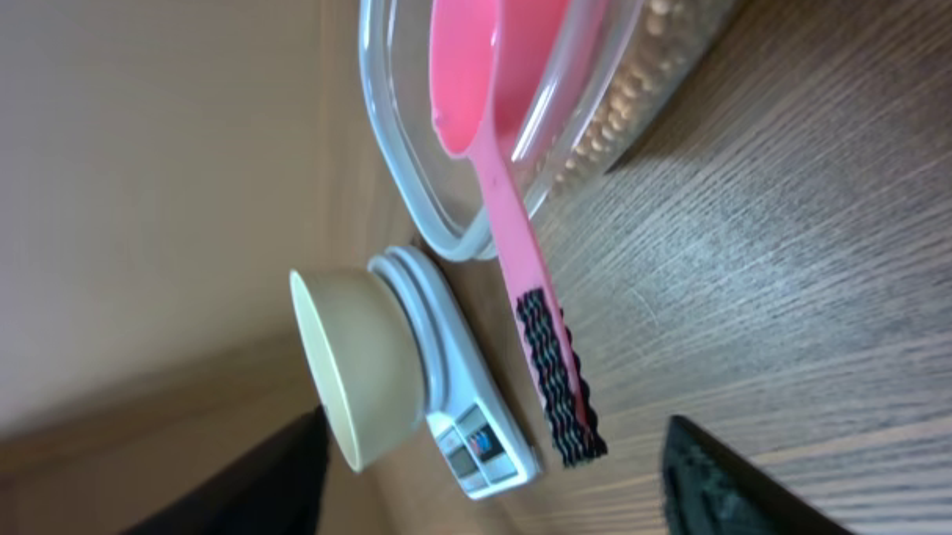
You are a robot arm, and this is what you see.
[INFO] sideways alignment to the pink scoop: left 0.6 centimeters
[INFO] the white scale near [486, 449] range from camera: 37.5 centimeters
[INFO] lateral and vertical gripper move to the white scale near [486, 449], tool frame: left 0.9 centimeters, down 21.7 centimeters
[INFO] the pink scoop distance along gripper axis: 12.9 centimeters
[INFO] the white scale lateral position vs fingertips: left 0.9 centimeters
